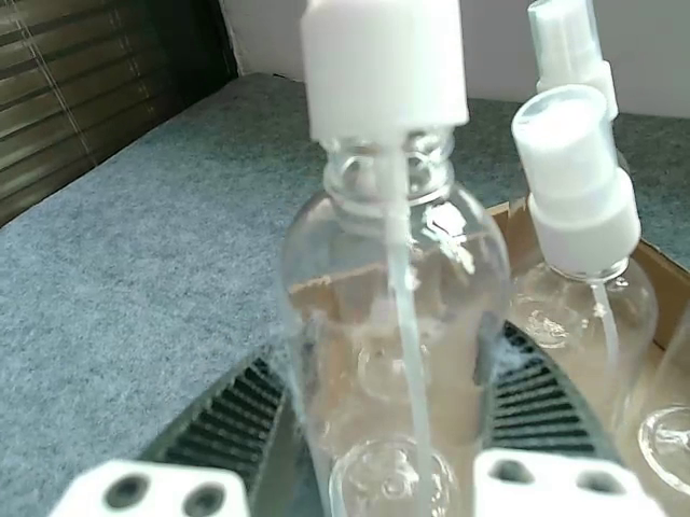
### Which is more close to camera, the box wall at pixel (660, 270) or the spot at pixel (82, 418)?
the box wall at pixel (660, 270)

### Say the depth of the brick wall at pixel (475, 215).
no brick wall in view

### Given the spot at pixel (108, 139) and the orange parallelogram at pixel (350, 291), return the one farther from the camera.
no orange parallelogram visible

